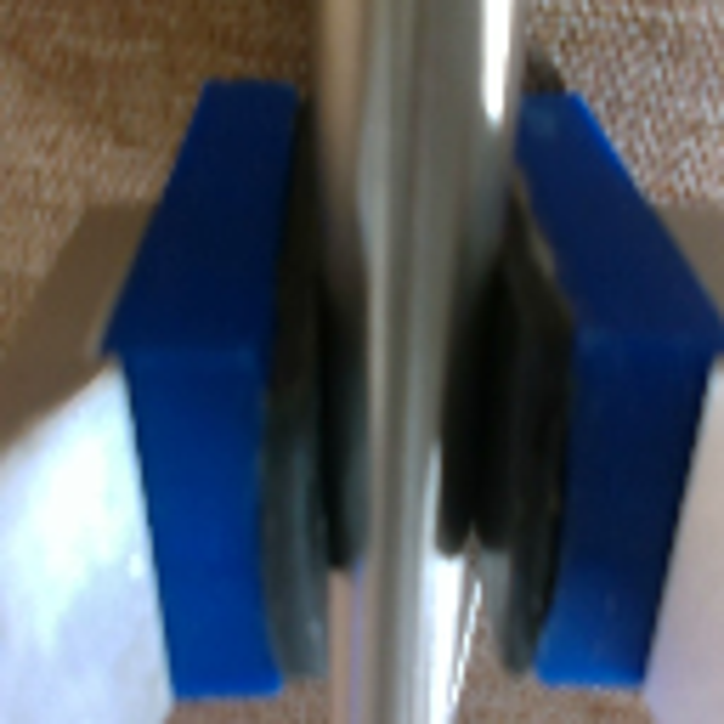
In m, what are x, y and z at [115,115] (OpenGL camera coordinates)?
(-0.079, 0.059, -0.226)

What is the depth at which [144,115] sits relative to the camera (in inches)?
8.81

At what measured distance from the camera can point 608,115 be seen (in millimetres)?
201

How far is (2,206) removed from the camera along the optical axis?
0.797ft

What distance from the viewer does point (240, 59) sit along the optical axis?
0.210 meters

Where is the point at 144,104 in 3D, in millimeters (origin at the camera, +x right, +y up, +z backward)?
(-69, 60, -222)

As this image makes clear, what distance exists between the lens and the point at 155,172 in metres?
0.230

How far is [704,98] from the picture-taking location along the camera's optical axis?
193 mm

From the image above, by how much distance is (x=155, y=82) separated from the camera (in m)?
0.218

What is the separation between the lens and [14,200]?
241mm

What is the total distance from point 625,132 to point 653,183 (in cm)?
1.5

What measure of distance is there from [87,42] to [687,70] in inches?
6.93

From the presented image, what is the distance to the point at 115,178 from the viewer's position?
23.5 centimetres

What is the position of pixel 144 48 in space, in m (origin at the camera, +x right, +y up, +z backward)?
(-0.067, 0.072, -0.216)
